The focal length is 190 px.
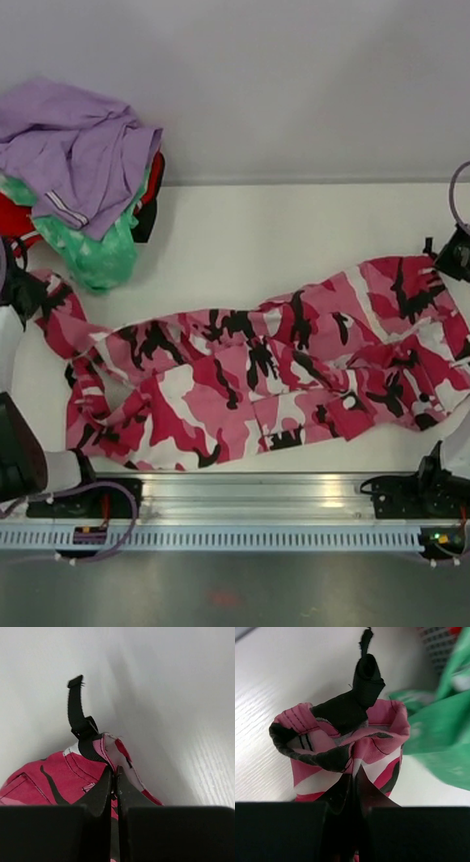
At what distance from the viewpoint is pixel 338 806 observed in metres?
0.072

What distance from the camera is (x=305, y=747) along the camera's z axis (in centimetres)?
15.3

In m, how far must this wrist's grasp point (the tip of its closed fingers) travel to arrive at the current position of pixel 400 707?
0.062

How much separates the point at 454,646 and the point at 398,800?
0.781 feet

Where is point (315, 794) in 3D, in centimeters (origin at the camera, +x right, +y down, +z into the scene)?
(-2.8, 3.9, 14.7)

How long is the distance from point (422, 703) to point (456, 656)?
6.5 centimetres

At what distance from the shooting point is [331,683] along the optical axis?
25.6 cm

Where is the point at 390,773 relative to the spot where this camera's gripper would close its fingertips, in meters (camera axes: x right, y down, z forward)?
(0.031, 0.005, 0.010)

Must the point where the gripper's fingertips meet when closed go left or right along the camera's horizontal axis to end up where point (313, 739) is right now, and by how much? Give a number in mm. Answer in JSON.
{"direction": "left", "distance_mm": 31}

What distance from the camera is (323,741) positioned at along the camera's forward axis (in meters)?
0.152

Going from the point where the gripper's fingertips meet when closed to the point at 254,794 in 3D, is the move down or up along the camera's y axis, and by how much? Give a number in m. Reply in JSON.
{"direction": "down", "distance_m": 0.044}

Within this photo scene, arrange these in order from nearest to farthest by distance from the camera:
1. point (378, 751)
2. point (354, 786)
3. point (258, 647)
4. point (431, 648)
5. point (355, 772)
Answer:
1. point (354, 786)
2. point (355, 772)
3. point (378, 751)
4. point (258, 647)
5. point (431, 648)

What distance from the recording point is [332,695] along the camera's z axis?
10.19 inches

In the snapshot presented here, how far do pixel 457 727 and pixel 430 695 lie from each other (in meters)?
0.069

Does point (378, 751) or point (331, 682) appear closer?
point (378, 751)

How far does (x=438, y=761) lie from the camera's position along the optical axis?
0.790ft

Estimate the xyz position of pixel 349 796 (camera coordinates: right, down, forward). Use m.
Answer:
(-0.001, 0.024, 0.089)

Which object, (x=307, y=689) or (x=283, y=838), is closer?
(x=283, y=838)

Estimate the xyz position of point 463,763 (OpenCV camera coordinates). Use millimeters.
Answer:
(126, 22, 216)

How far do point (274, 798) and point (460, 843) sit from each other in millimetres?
261

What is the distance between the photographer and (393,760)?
156 millimetres

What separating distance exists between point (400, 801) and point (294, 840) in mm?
322

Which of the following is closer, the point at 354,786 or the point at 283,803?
the point at 283,803

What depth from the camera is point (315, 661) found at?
24.5 cm

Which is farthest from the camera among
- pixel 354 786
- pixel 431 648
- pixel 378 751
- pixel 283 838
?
pixel 431 648

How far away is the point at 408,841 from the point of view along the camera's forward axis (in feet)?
0.097

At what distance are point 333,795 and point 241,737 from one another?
19.2 cm
